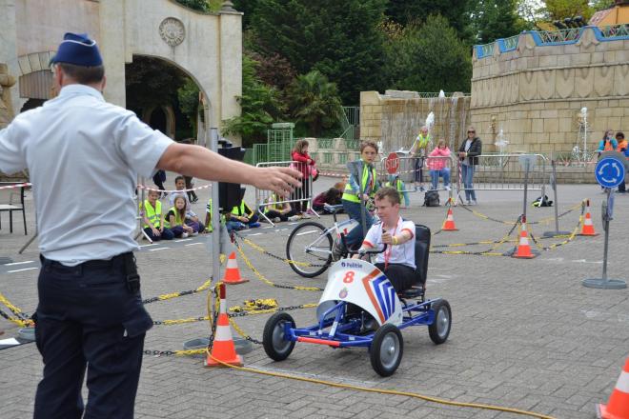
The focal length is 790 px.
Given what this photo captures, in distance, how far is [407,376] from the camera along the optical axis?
19.6ft

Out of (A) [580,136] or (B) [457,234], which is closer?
(B) [457,234]

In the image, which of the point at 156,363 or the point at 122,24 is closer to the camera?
the point at 156,363

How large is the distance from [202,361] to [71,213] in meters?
3.46

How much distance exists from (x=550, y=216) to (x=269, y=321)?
42.0 feet

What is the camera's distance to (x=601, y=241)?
44.5 feet

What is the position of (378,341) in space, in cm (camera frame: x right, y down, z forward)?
(47, 97, 582)

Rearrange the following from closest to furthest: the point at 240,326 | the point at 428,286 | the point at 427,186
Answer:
the point at 240,326 → the point at 428,286 → the point at 427,186

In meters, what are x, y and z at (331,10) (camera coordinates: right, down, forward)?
(1.10, -13.15, 52.50)

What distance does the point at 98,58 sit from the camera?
3289 mm

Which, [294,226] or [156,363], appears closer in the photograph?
[156,363]

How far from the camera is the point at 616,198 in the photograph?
21828 millimetres

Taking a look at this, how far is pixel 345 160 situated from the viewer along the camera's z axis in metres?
35.2

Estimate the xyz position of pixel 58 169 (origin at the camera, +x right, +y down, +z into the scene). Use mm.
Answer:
(-1016, -161, 3150)

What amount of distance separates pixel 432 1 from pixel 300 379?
59.1 meters

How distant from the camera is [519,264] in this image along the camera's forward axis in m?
11.3

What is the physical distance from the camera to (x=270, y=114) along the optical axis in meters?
40.1

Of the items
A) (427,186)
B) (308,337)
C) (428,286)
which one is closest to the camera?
(308,337)

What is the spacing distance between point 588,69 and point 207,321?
29.9m

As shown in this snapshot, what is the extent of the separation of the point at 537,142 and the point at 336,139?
971cm

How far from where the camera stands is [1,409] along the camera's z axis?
528 cm

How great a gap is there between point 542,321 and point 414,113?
35138mm

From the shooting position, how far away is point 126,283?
3.22 meters
